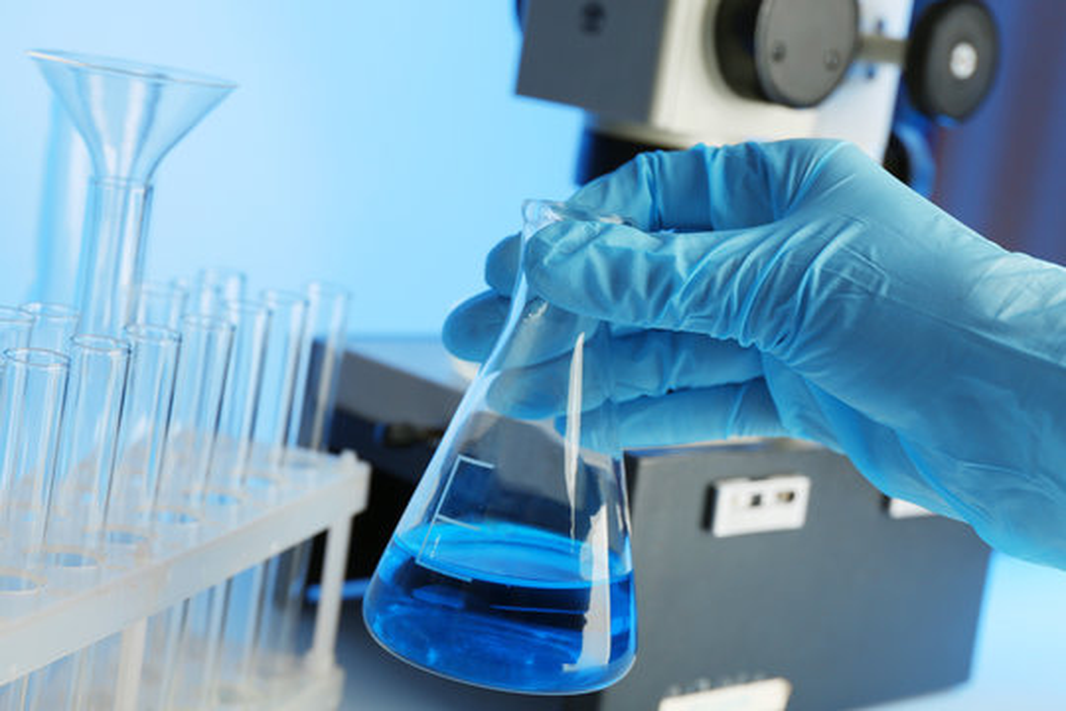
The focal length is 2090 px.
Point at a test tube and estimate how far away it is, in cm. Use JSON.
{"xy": [314, 437], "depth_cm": 80.8}
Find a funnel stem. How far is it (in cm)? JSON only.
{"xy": [111, 253], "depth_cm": 67.1}
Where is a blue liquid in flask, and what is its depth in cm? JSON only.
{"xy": [502, 609], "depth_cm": 57.8}
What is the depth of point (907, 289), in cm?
64.6
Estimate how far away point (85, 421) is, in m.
0.64
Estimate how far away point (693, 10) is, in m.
0.83
